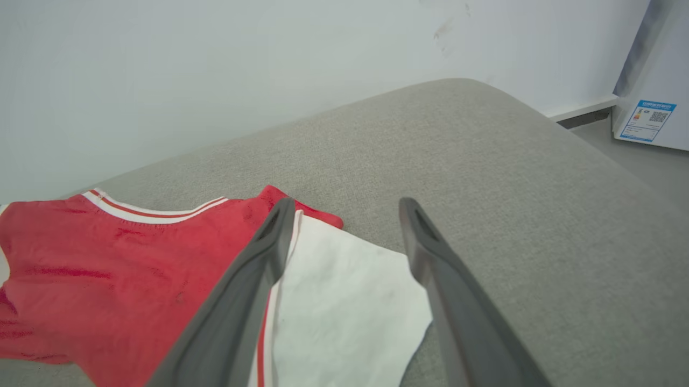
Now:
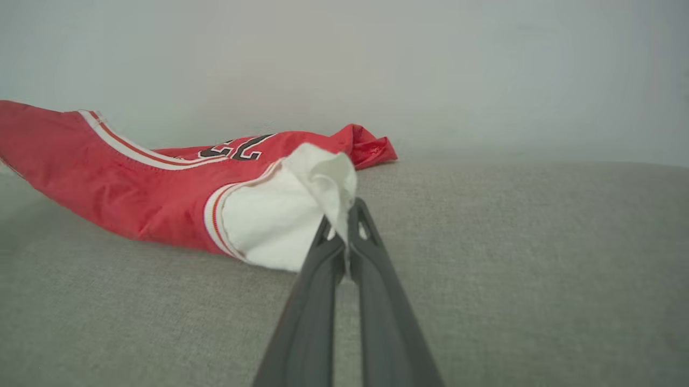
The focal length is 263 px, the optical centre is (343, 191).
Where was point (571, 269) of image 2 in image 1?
[391, 119]
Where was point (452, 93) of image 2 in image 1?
[335, 71]
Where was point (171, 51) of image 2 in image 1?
[131, 85]
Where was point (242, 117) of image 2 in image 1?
[195, 125]
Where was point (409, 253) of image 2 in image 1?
[317, 137]
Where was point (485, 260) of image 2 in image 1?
[352, 128]
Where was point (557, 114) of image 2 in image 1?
[403, 70]
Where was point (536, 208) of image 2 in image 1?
[378, 106]
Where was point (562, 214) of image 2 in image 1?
[390, 104]
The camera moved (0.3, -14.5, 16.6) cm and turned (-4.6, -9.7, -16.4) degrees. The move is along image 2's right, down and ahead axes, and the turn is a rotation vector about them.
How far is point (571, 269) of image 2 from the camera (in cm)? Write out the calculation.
In image 1: (391, 119)
Lens distortion: too large to triangulate
Depth ≈ 16.5 cm
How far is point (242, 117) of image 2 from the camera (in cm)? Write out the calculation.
In image 1: (195, 125)
Lens distortion: small
With the camera's turn undone = (195, 125) rotated by (4.6, 9.7, 16.4) degrees = (271, 76)
Disparity in y = 76 - 117 = -41 px
Pixels from centre = 76 - 191 = -115 px
Depth = (focal length * move down - pixels from centre * move ahead) / disparity = (263 * (-14.5) - (-115) * 16.6) / (-41) = (-3813.5 - (-1909)) / (-41) = -1904.5 / (-41) = 46.5 cm
